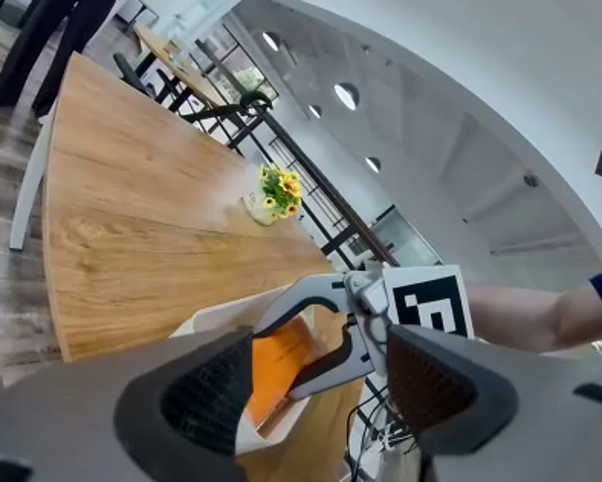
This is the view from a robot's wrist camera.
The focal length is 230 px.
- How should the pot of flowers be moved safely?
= Hold it by the pot, keep it upright and avoid squeezing the blooms.
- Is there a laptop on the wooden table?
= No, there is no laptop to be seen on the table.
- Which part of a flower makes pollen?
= The anther, which is part of the stamen, makes pollen.
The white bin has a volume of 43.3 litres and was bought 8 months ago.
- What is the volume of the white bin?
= The white bin has a volume of 43.3 litres.
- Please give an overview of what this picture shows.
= A wooden table in a bright room is seen at a tilt, with a pot of yellow flowers and a white bin holding something orange. A second gripper with a black and white square marker reaches into the bin, and a person's arm is behind it. Another person's dark-trousered legs are visible in the background, and round lights are set in the ceiling.
- quick q: point x=485, y=106 farther from cam than the packet at x=277, y=371? Yes or no?
= Yes.
- How far does the camera sit from point x=518, y=164 in feet? Roughly is fine.
= 8
- Point x=385, y=224 and the container at x=208, y=315: which one is nearer to the camera?
= container at x=208, y=315
